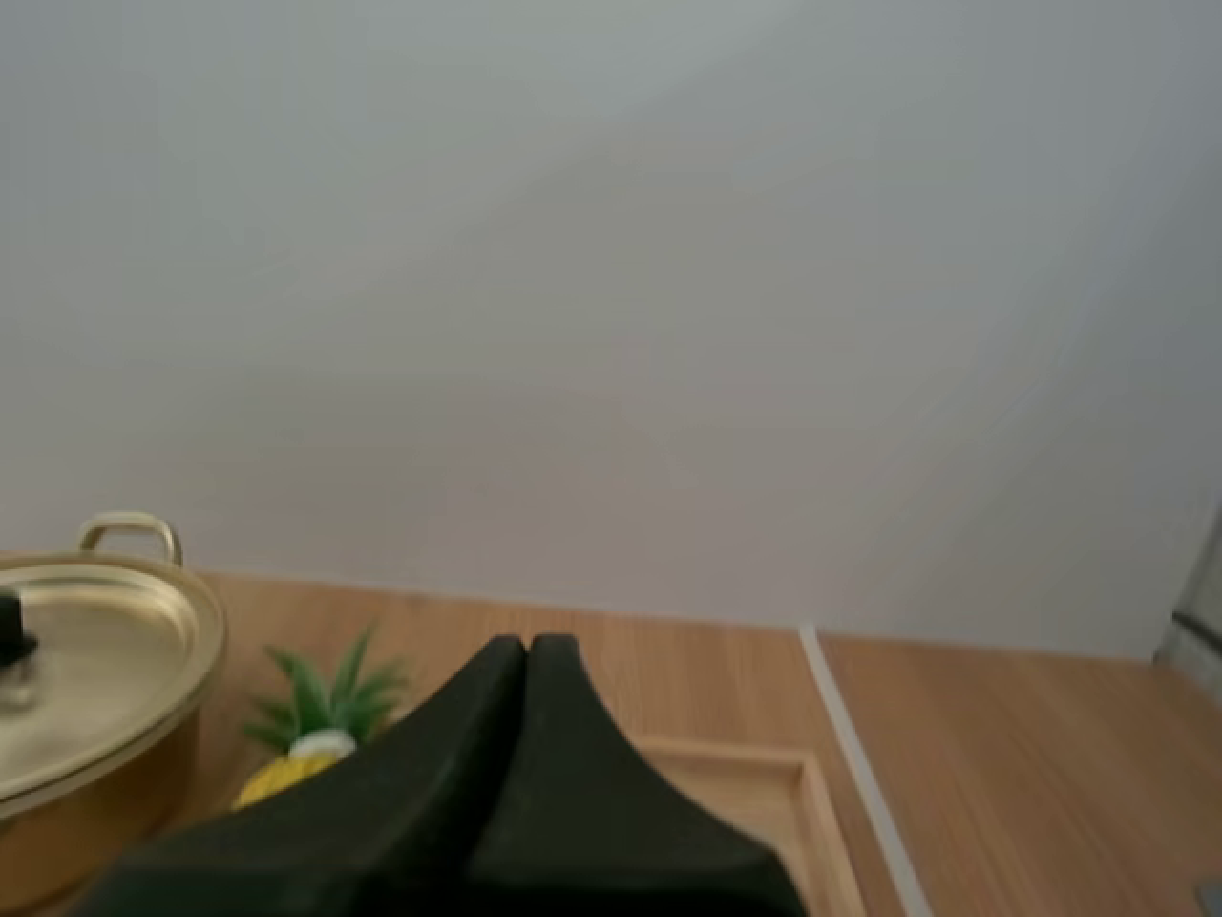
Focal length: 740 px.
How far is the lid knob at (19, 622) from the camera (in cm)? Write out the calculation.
Physical size: about 2.6 cm
Edge pixels: (19, 598), (19, 661)
Size in pixels = 661 - 598 = 63 px
Distance from the camera = focal length * physical size / size in pixels = 740 * 2.6 / 63 = 30.5 cm
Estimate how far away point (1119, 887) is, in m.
0.347
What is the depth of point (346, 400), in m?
0.468
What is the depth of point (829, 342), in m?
0.451
